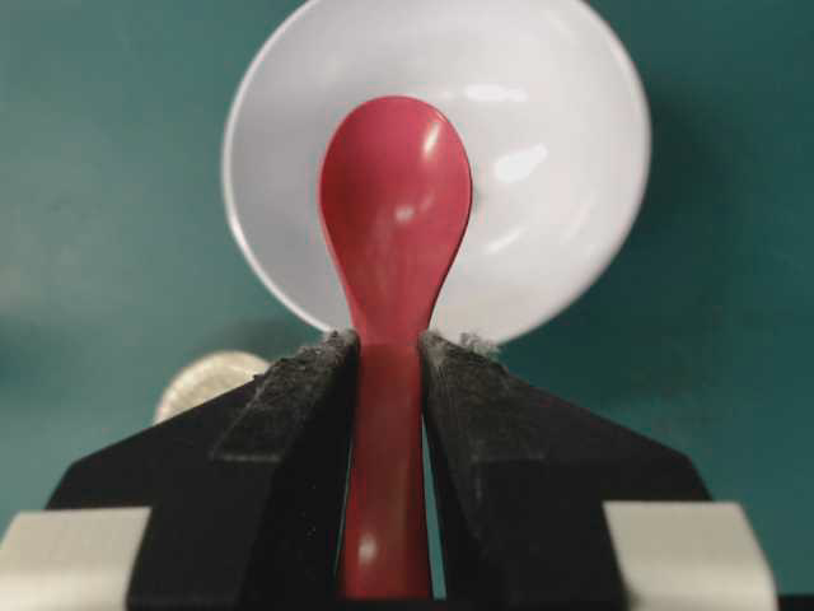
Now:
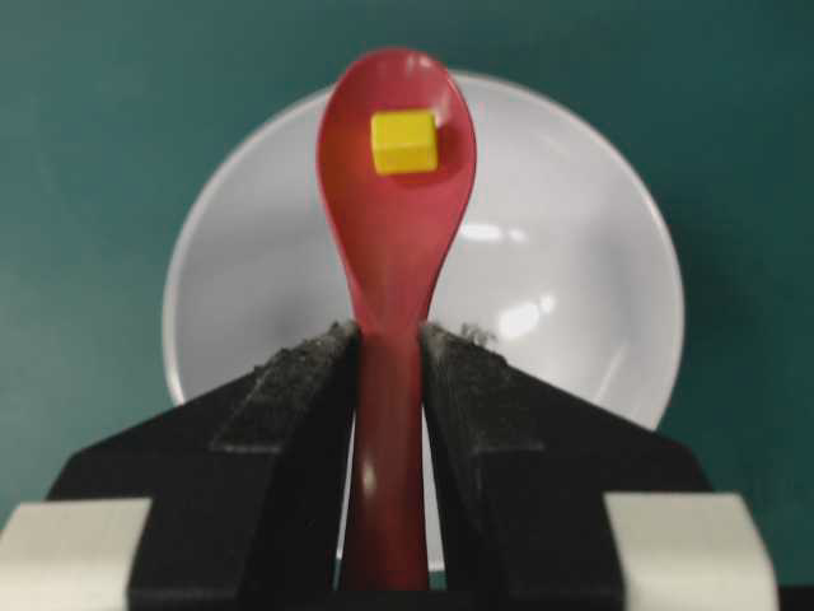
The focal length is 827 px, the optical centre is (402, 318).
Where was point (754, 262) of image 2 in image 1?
[725, 130]
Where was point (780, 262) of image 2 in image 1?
[748, 131]
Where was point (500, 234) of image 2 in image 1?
[500, 93]
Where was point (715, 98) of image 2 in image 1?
out of view
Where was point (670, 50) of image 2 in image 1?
out of view
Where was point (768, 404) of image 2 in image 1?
[721, 252]
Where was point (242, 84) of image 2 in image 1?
out of view
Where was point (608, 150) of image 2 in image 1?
[593, 22]
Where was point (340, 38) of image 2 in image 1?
out of view
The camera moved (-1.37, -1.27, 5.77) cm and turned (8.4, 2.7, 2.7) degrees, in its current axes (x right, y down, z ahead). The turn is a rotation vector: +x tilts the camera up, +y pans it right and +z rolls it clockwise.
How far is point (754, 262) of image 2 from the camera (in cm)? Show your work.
Match in image 1: (725, 130)
Lens distortion: small
With the camera's turn undone = (725, 130) rotated by (-8.4, -2.7, -2.7) degrees = (668, 243)
Disparity in x = 668 - 754 = -86 px
Pixels from centre = 668 - 402 = 266 px
Depth = (focal length * move right - pixels from centre * move ahead) / disparity = (827 * (-1.37) - 266 * 5.77) / (-86) = (-1132.99 - 1534.82) / (-86) = -2667.81 / (-86) = 31.0 cm
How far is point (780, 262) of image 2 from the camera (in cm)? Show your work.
Match in image 1: (748, 131)
Lens distortion: small
With the camera's turn undone = (748, 131) rotated by (-8.4, -2.7, -2.7) degrees = (690, 243)
Disparity in x = 690 - 780 = -90 px
Pixels from centre = 690 - 402 = 288 px
Depth = (focal length * move right - pixels from centre * move ahead) / disparity = (827 * (-1.37) - 288 * 5.77) / (-90) = (-1132.99 - 1661.76) / (-90) = -2794.75 / (-90) = 31.1 cm
